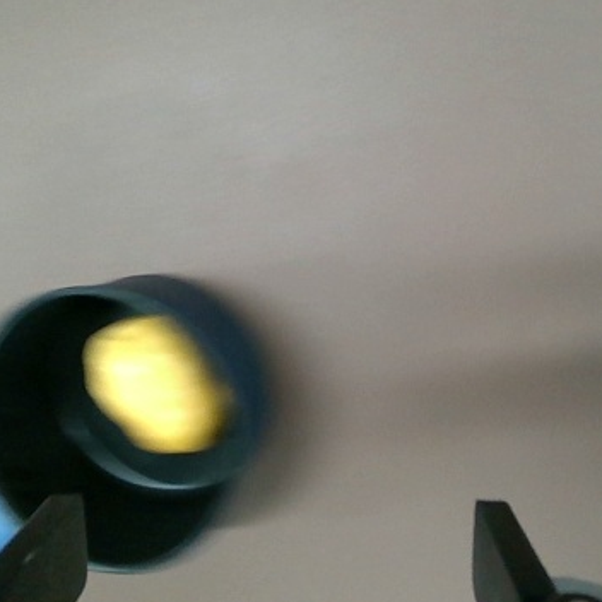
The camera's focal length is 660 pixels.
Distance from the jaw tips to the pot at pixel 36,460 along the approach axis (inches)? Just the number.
10.3

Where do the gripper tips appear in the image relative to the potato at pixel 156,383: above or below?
below

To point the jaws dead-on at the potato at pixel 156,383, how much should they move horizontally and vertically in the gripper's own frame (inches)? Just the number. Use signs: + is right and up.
(-3.7, -1.4)

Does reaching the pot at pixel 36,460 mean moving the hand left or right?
left

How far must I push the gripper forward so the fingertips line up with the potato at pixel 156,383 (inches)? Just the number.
9.6

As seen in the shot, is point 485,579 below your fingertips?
yes

